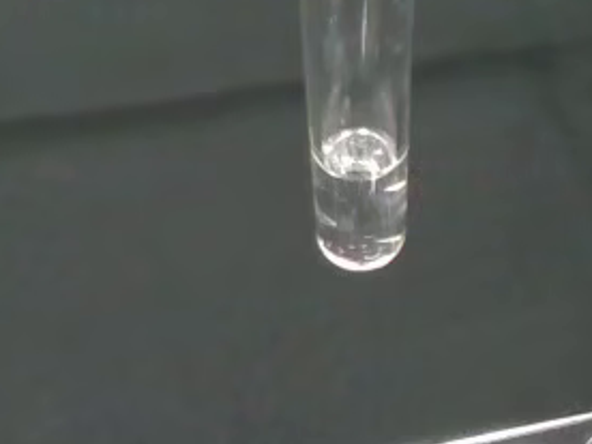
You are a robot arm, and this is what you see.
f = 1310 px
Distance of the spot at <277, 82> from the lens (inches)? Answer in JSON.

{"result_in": 19.6}

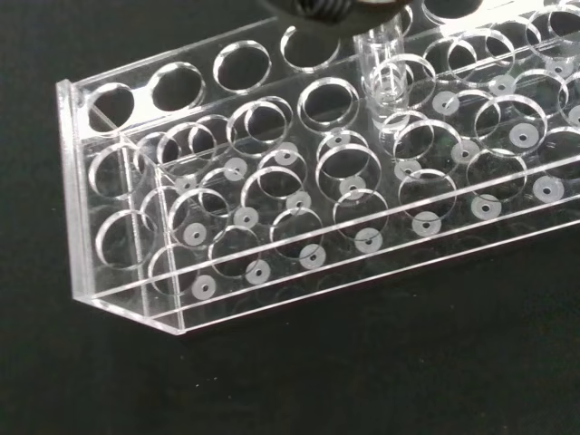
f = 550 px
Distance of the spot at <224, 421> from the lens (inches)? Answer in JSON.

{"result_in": 8.6}

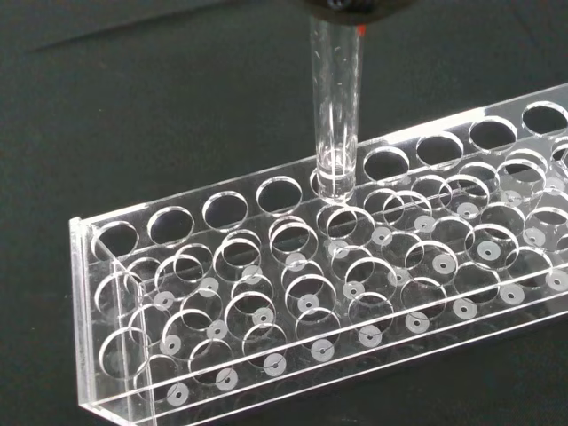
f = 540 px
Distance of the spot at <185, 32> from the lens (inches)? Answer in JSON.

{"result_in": 15.8}

